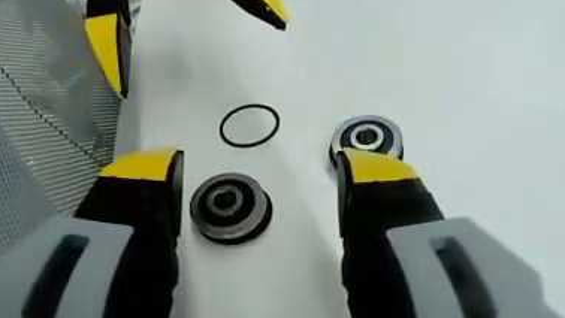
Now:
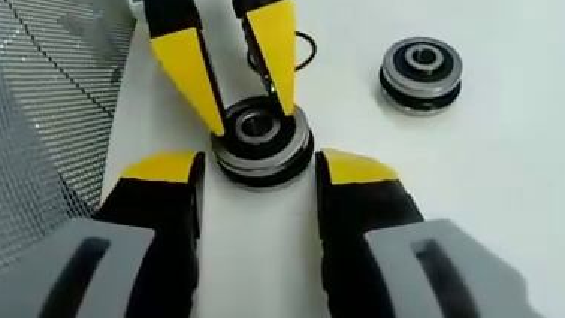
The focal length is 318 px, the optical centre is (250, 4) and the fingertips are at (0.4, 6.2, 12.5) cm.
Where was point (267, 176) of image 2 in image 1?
[236, 237]
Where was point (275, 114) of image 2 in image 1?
[240, 188]
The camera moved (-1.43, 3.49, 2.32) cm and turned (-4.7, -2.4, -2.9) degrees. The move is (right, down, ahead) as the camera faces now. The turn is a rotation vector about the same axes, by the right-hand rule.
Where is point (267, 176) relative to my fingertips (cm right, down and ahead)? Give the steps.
Same point in image 1: (236, 237)
Lens distortion: too large to triangulate
Depth by eye: about 11.1 cm
Right of the camera: about 0.7 cm
Down from the camera: about 6.7 cm
Offset = (right, down, depth) - fingertips = (0.7, 6.7, 11.1) - (0.4, 6.2, 12.5) = (0.3, 0.5, -1.4) cm
Would the fingertips close on that exact spot? yes
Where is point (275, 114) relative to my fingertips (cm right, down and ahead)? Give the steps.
Same point in image 1: (240, 188)
Lens distortion: too large to triangulate
Depth by eye: about 13.0 cm
Right of the camera: about 1.1 cm
Down from the camera: about 4.7 cm
Offset = (right, down, depth) - fingertips = (1.1, 4.7, 13.0) - (0.4, 6.2, 12.5) = (0.7, -1.5, 0.5) cm
Would the fingertips close on that exact spot? maybe
